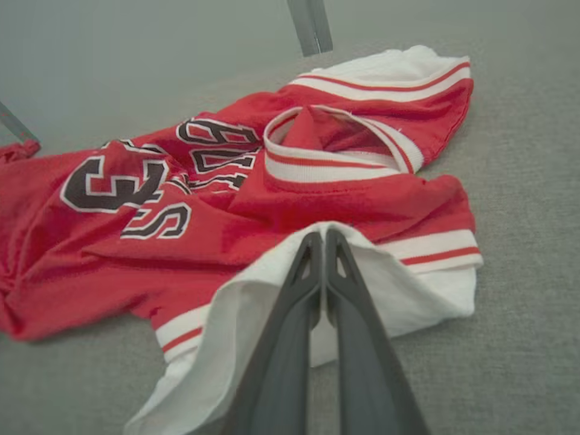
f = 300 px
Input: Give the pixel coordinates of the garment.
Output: (x=168, y=211)
